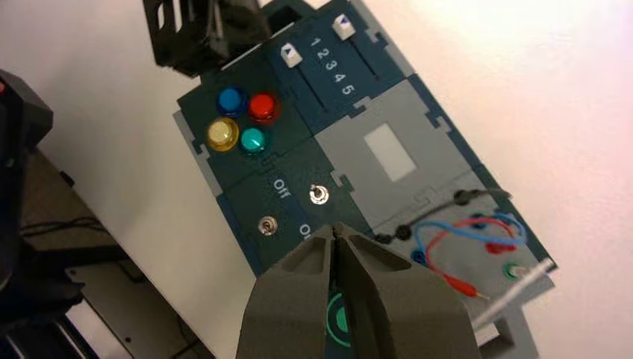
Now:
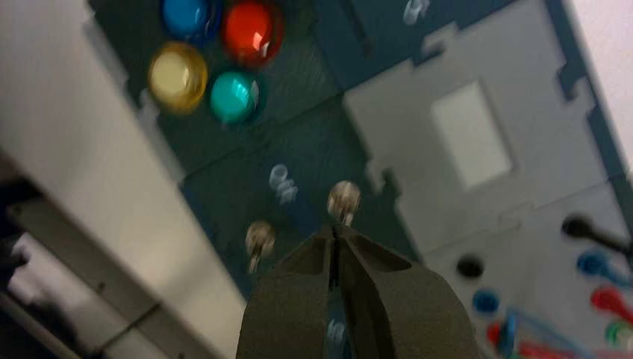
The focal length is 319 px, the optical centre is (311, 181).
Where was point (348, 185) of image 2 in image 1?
[320, 187]
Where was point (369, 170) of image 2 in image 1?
[332, 177]
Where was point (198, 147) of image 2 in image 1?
[231, 173]
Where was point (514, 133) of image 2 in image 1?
[412, 147]
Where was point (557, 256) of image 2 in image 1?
[456, 219]
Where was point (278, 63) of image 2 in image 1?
[277, 124]
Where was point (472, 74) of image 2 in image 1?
[382, 119]
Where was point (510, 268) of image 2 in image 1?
[429, 231]
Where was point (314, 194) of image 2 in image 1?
[301, 194]
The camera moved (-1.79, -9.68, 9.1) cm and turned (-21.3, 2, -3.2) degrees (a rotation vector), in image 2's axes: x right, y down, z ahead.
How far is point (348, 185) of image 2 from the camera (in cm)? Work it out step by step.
Same point in image 1: (320, 187)
Lens distortion: small
Corrected for the turn = (320, 187) rotated by (21.3, -2, 3.2) degrees = (312, 64)
Disparity in y = 64 − 185 = -121 px
Pixels from centre = 64 − 181 = -117 px
Depth = (focal length × move down − pixels from centre × move ahead) ÷ disparity = (319 × (-9.68) − (-117) × 9.1) ÷ (-121) = (-3087.92 − (-1064.7)) ÷ (-121) = -2023.22 ÷ (-121) = 16.7 cm
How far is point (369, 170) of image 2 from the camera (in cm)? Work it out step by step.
Same point in image 1: (332, 177)
Lens distortion: small
Corrected for the turn = (332, 177) rotated by (21.3, -2, 3.2) degrees = (326, 53)
Disparity in y = 53 − 170 = -117 px
Pixels from centre = 53 − 181 = -128 px
Depth = (focal length × move down − pixels from centre × move ahead) ÷ disparity = (319 × (-9.68) − (-128) × 9.1) ÷ (-117) = (-3087.92 − (-1164.8)) ÷ (-117) = -1923.12 ÷ (-117) = 16.4 cm
